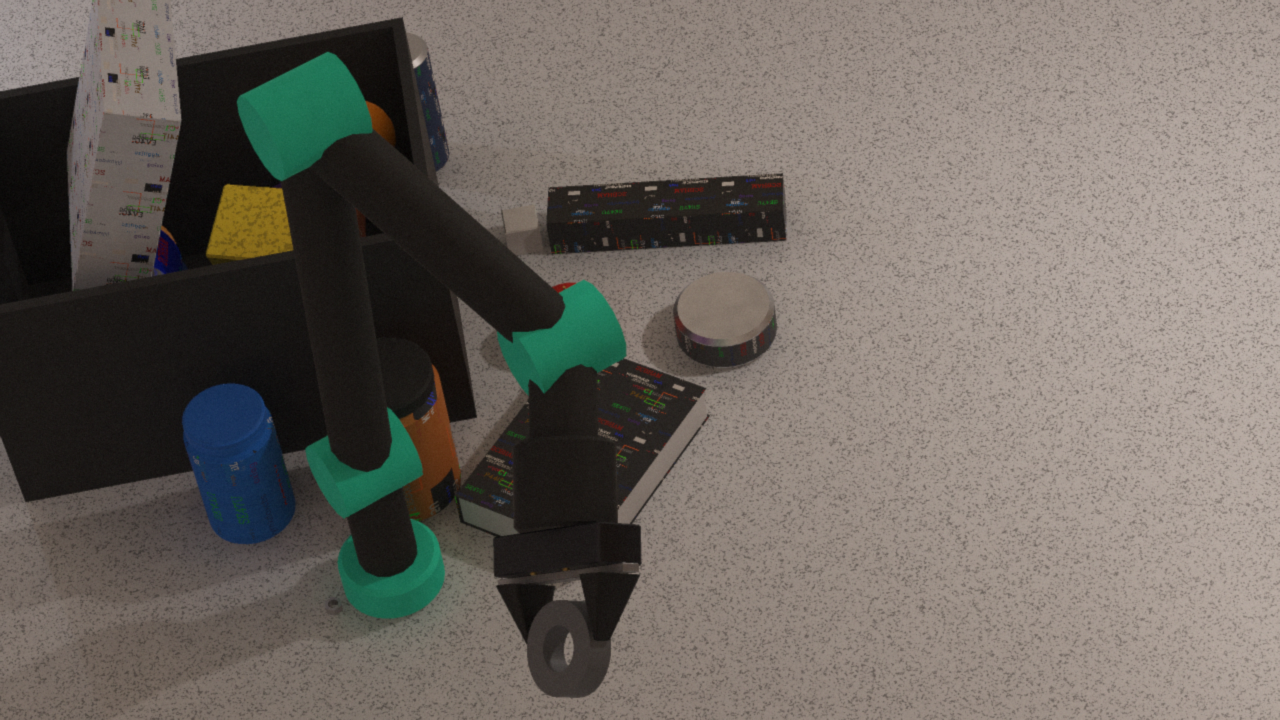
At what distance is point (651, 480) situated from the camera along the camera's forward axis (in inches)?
105.17

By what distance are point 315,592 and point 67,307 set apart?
300 mm

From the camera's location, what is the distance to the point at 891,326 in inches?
109.28

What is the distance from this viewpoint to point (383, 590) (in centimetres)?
259.7

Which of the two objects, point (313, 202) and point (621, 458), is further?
point (621, 458)

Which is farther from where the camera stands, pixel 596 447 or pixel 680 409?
pixel 680 409

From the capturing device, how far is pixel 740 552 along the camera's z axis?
2629 mm

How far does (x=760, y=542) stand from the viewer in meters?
2.634

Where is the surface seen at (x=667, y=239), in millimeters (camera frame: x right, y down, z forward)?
(24, -104, 2858)

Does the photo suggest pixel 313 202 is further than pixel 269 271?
No

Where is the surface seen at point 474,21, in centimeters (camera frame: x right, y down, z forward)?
(-15.4, -31.5, 309.3)

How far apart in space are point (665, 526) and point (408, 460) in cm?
24.4

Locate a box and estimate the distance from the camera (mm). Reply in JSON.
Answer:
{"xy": [122, 141], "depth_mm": 2549}

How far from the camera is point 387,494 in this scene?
2541 mm

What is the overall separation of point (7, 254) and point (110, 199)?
11.27 inches

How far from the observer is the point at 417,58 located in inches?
112.82

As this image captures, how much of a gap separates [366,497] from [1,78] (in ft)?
2.623

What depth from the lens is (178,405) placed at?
2692mm
